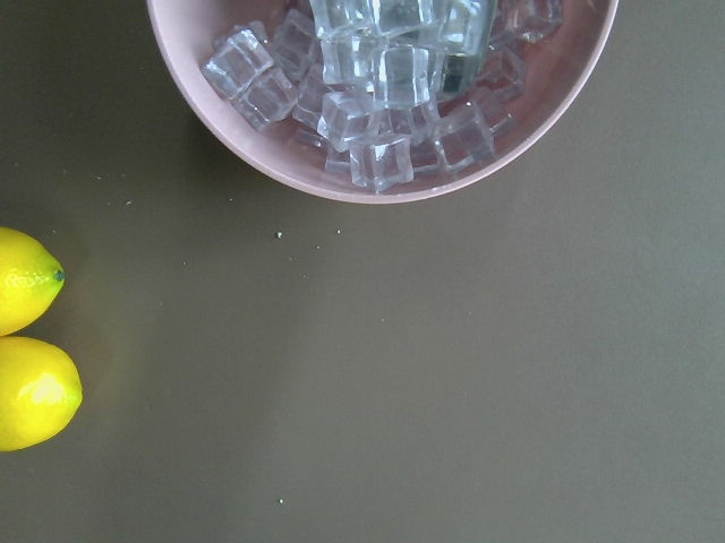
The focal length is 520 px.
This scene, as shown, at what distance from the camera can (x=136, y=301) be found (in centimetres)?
32.9

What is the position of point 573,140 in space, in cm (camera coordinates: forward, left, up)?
(30.2, -12.1, 7.4)

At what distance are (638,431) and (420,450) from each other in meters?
0.132

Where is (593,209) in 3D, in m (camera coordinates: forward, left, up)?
(0.305, -0.133, 0.035)

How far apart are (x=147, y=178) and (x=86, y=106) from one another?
5.6 cm

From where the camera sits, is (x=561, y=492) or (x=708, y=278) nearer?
(x=708, y=278)

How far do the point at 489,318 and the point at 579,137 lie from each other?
0.117 meters

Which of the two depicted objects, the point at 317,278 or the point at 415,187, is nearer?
the point at 415,187

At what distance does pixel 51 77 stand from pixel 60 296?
13.5 centimetres

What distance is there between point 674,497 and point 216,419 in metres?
0.289

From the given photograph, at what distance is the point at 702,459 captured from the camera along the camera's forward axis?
1.040 ft

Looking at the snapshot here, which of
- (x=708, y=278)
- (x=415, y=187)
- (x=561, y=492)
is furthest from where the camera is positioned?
(x=561, y=492)

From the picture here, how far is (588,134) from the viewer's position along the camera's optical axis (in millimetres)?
301

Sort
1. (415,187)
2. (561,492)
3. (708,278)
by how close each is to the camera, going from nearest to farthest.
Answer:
1. (415,187)
2. (708,278)
3. (561,492)

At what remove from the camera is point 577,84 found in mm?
211

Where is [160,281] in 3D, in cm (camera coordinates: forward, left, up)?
(32.7, 12.7, -0.7)

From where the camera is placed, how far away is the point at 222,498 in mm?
341

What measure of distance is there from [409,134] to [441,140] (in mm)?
15

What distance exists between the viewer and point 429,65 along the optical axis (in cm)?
22.7

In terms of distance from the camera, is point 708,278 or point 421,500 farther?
point 421,500

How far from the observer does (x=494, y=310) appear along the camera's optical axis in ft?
1.035

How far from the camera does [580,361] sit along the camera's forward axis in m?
0.315

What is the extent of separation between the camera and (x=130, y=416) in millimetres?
339
